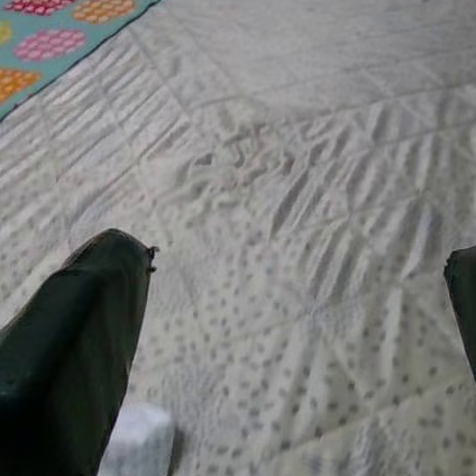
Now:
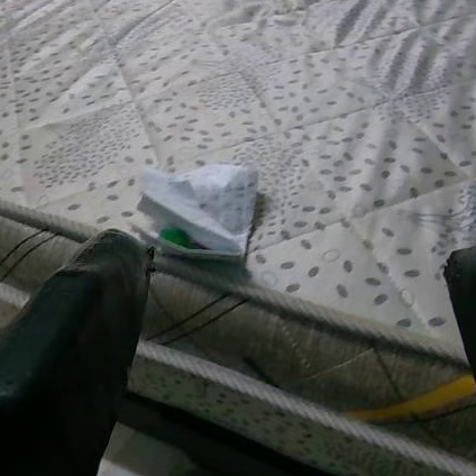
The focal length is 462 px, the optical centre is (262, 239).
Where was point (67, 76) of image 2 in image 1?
[23, 265]
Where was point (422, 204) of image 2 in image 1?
[324, 447]
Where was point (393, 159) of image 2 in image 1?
[305, 390]
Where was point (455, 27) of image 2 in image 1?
[381, 217]
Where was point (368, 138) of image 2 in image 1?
[286, 362]
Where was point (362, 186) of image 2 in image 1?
[272, 424]
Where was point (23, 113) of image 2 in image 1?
out of view
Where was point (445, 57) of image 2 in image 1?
[367, 257]
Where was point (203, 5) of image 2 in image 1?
[157, 176]
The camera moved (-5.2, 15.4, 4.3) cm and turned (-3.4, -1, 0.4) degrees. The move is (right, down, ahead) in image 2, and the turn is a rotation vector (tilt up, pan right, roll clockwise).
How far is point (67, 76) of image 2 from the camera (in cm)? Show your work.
Match in image 1: (23, 265)
Lens distortion: small
With the camera's turn undone = (23, 265) rotated by (3.4, 1, -0.4) degrees = (34, 239)
Disparity in y = 239 − 76 = 163 px
Pixels from centre = 239 − 239 = 0 px
Depth = (focal length × move down − pixels from centre × move ahead) ÷ disparity = (462 × 15.4 − 0 × 4.3) ÷ 163 = (7114.8 − 0) ÷ 163 = 7114.8 ÷ 163 = 43.6 cm
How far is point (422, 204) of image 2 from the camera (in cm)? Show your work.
Match in image 1: (324, 447)
Lens distortion: small
With the camera's turn undone = (324, 447) rotated by (3.4, 1, -0.4) degrees = (332, 415)
Disparity in y = 415 − 204 = 211 px
Pixels from centre = 415 − 239 = 176 px
Depth = (focal length × move down − pixels from centre × move ahead) ÷ disparity = (462 × 15.4 − 176 × 4.3) ÷ 211 = (7114.8 − 756.8) ÷ 211 = 6358 ÷ 211 = 30.1 cm
